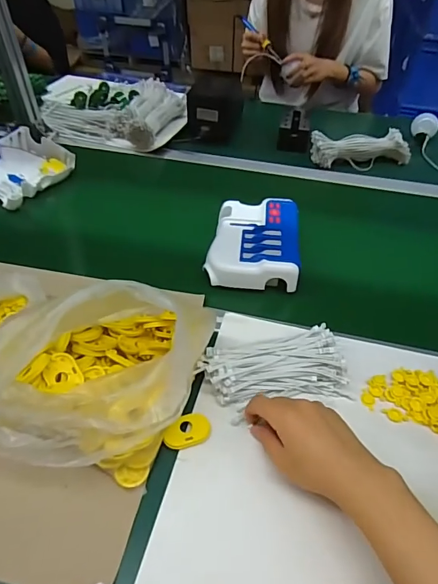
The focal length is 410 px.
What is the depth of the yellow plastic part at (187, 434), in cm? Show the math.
Edges: (163, 439), (210, 424)
True size ≈ 5.8 cm
Size in pixels = √((210 - 163)² + (439 - 424)²) = 49 px
Distance from the camera = focal length · true size / size in pixels = 410 · 5.8 / 49 = 48.5 cm
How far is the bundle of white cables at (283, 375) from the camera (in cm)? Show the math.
Edges: (209, 385), (342, 356)
True size ≈ 17.4 cm
Size in pixels = √((342 - 209)² + (385 - 356)²) = 136 px
Distance from the camera = focal length · true size / size in pixels = 410 · 17.4 / 136 = 52.5 cm
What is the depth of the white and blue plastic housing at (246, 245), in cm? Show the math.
Edges: (204, 263), (300, 263)
True size ≈ 15.8 cm
Size in pixels = 300 - 204 = 96 px
Distance from the camera = focal length · true size / size in pixels = 410 · 15.8 / 96 = 67.5 cm
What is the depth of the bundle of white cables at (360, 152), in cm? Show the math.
Edges: (309, 153), (410, 149)
True size ≈ 22.7 cm
Size in pixels = √((410 - 309)² + (153 - 149)²) = 101 px
Distance from the camera = focal length · true size / size in pixels = 410 · 22.7 / 101 = 92.1 cm
